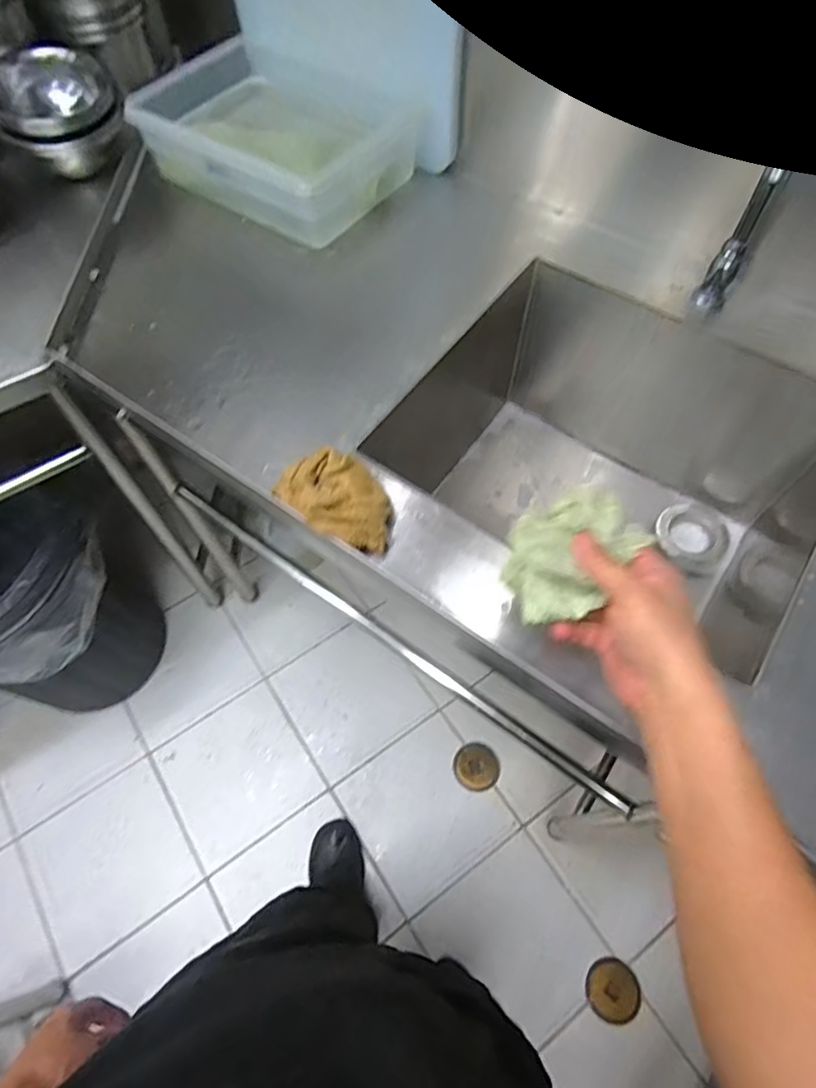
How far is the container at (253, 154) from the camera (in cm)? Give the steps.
Edge pixels: (154, 81), (393, 193)
True span ≈ 39.3 cm
Apparent span = √((393 - 154)² + (193 - 81)²) = 264 px
Focal length ≈ 570 px
Distance from the camera = focal length · true span / apparent span = 570 · 39.3 / 264 = 84.9 cm
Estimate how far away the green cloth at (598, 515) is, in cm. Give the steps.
Edge pixels: (514, 602), (650, 534)
True span ≈ 11.2 cm
Apparent span = √((650 - 514)² + (602 - 534)²) = 152 px
Distance from the camera = focal length · true span / apparent span = 570 · 11.2 / 152 = 42.0 cm
